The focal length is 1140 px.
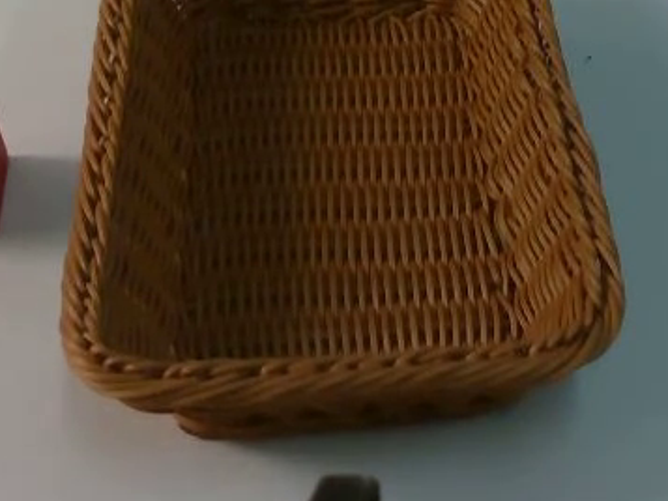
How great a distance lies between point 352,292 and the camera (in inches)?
19.06

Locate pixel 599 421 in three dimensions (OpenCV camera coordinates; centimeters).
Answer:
(10.5, 6.8, 44.4)

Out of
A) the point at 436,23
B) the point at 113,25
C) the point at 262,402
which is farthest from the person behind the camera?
the point at 436,23

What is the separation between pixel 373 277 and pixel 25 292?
0.481ft

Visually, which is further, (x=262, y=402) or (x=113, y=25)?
(x=113, y=25)

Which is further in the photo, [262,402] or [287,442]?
[287,442]

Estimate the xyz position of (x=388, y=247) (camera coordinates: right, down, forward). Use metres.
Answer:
(0.024, -0.001, 0.499)

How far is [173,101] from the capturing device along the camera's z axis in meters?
0.537

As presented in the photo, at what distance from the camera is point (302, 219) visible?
1.678ft

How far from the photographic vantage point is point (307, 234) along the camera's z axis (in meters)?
0.506

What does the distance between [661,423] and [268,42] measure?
0.282 meters

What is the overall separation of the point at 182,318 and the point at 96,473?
2.89 inches

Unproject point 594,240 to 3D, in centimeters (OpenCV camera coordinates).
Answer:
(9.7, -0.4, 41.9)

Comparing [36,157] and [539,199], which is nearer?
[539,199]

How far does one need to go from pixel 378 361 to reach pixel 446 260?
4.39 inches

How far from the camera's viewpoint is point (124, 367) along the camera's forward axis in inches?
15.24

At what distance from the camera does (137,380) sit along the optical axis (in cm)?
38.4

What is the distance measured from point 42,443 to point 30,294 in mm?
75

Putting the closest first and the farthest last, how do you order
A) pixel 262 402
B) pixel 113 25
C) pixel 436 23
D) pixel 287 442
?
pixel 262 402, pixel 287 442, pixel 113 25, pixel 436 23

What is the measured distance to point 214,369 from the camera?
1.272 ft

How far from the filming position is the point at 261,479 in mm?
433

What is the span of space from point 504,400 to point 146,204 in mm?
165

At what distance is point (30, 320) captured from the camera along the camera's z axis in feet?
1.593
